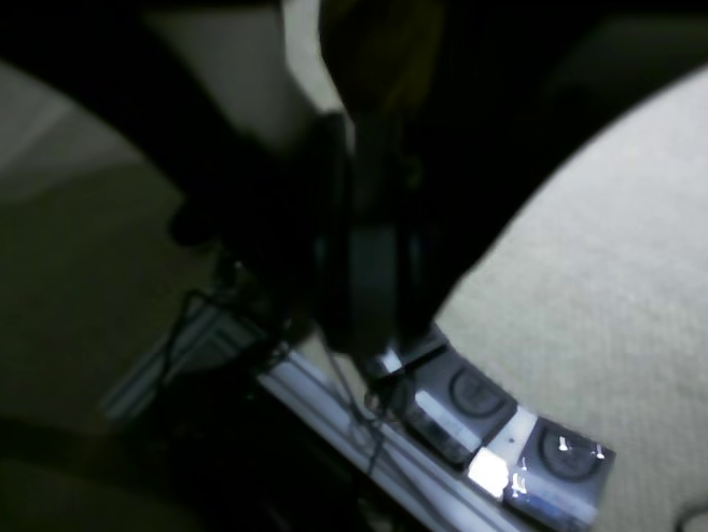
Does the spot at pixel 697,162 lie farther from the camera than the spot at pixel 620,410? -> yes
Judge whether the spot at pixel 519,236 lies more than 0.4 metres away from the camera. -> yes
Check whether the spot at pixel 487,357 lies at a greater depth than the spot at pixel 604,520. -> yes
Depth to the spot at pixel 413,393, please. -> The camera is 0.733 metres from the spot at pixel 413,393.
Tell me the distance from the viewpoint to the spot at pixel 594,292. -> I'd say 0.785 metres.
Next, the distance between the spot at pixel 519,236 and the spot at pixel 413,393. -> 0.292 metres or so.
